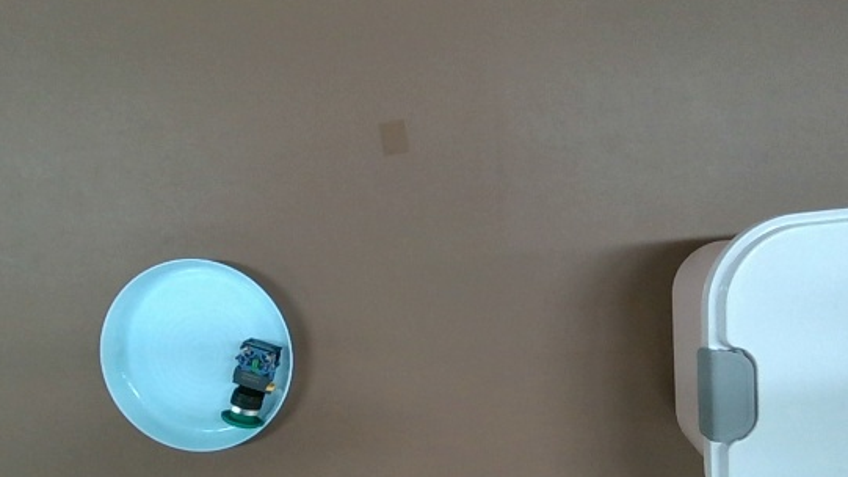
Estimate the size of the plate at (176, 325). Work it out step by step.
Actual span ≈ 18.4 cm
Edge pixels: (196, 259), (196, 451)
Span in the image = 451 − 259 = 192 px
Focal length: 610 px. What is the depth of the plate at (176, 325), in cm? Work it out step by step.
Depth = focal length × actual span ÷ span in the image = 610 × 18.4 ÷ 192 = 58.5 cm
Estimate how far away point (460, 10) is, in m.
0.54
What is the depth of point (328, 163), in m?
0.56
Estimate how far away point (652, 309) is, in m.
0.56
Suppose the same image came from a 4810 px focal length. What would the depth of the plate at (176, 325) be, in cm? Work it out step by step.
Depth = focal length × actual span ÷ span in the image = 4810 × 18.4 ÷ 192 = 461.0 cm
